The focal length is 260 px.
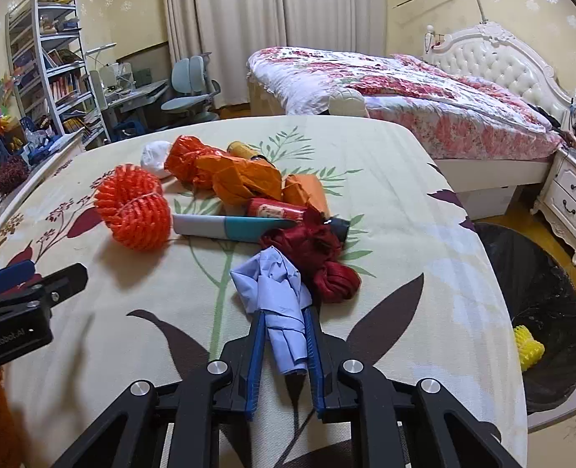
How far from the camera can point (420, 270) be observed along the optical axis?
0.510 ft

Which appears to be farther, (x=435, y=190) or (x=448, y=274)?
(x=435, y=190)

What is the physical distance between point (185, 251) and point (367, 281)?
0.127 m

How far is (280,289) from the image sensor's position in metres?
0.125

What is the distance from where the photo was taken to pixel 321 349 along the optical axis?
0.086 meters

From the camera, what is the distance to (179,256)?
17.2 centimetres

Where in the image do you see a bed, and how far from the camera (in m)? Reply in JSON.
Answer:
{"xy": [405, 87], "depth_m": 0.648}

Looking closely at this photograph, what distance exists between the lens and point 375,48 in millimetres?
2405

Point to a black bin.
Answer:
(547,308)

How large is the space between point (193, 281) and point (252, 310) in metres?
0.050

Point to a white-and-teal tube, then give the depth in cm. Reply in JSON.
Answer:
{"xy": [227, 228], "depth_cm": 16.7}

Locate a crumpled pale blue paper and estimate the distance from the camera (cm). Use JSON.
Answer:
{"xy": [277, 296], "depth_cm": 12.0}

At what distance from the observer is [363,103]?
535 millimetres

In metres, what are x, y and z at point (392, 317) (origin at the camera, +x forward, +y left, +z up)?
(0.132, -0.060, -0.047)

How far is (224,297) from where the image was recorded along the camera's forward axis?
145 millimetres

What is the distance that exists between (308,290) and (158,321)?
0.092m

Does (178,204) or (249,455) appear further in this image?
(178,204)

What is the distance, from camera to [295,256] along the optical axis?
0.142 meters

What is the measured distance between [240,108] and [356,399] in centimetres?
301.4

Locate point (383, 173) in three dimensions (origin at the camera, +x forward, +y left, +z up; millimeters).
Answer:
(246, -98, 64)
